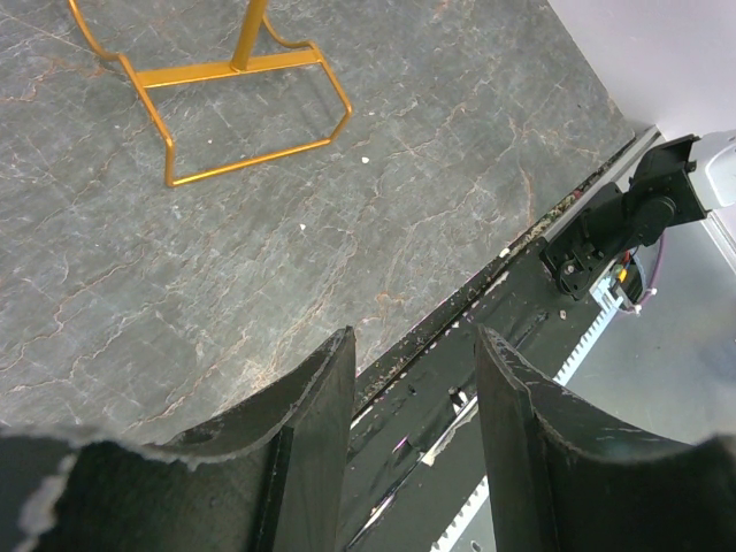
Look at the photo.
Pixel (x=497, y=143) is at a depth of 22 inches.
Pixel (x=384, y=273) appears at a camera distance of 17 inches.
Measured in 3D, the distance from pixel (x=61, y=84) to pixel (x=497, y=143) is 16 inches.
Of pixel (x=61, y=84) and pixel (x=572, y=113), nearest the camera position is pixel (x=61, y=84).
From pixel (x=384, y=273) to pixel (x=707, y=378) it is 19 inches.
From where the picture was taken, pixel (x=707, y=378) is about 24 inches away.
When pixel (x=143, y=429) and pixel (x=406, y=202) are compared by camera distance, the farther is pixel (x=406, y=202).
From pixel (x=406, y=202) to pixel (x=143, y=429) it is 11 inches.
